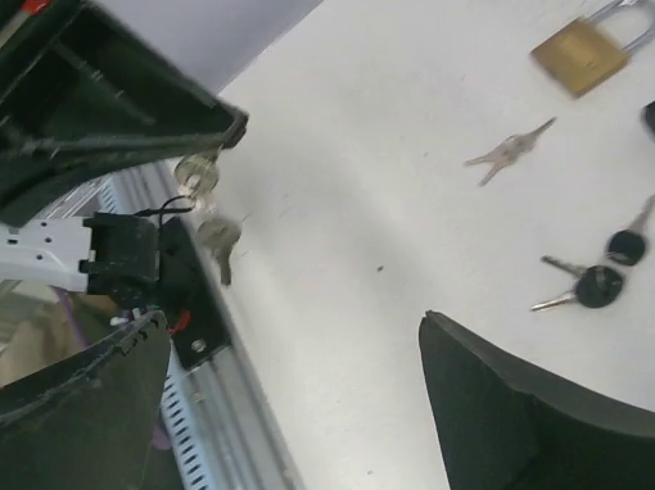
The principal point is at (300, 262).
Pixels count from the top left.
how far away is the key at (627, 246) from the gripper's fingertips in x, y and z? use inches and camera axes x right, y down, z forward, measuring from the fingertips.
(10.1, -1.2, 9.4)
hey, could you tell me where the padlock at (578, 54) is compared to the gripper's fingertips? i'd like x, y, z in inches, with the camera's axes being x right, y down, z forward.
(9.9, -8.1, 11.6)
